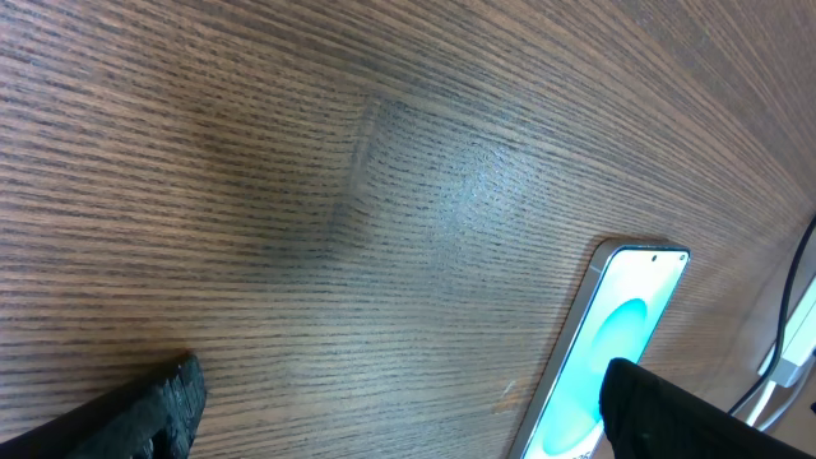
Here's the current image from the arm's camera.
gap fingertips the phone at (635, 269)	13 cm
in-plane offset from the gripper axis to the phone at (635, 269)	10 cm to the right, 2 cm down
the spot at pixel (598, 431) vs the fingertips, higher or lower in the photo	lower
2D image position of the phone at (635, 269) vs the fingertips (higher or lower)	higher
